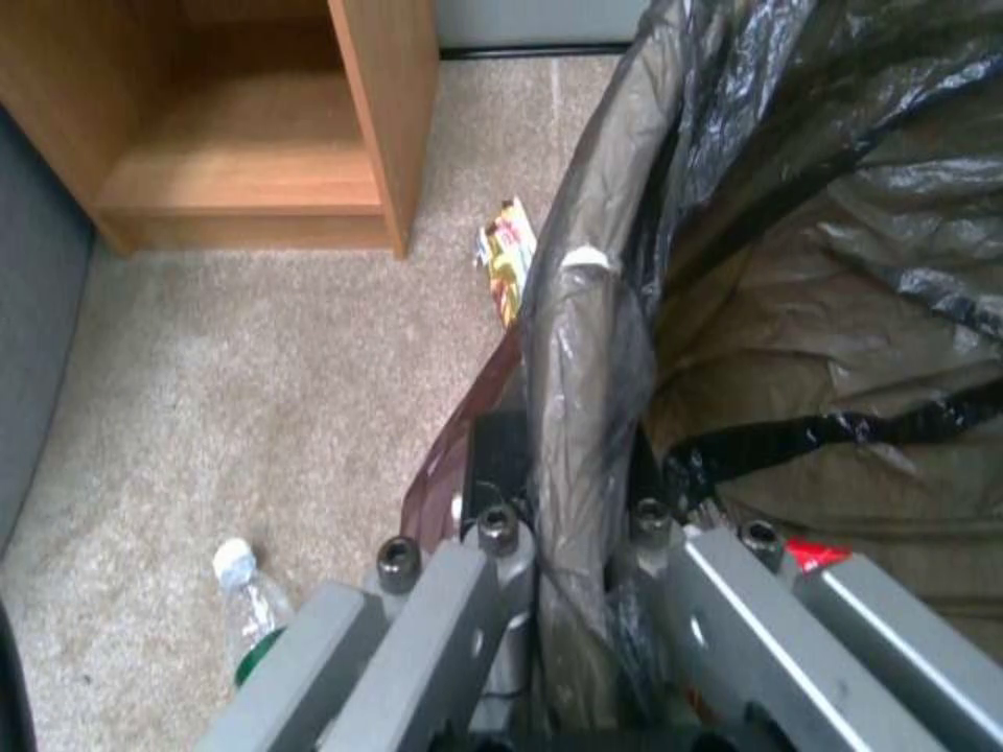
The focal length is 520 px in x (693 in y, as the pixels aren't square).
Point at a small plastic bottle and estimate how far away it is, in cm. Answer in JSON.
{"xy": [255, 604], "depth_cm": 50.1}
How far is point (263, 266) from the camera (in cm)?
67.9
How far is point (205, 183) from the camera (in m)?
0.66
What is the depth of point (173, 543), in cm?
54.5
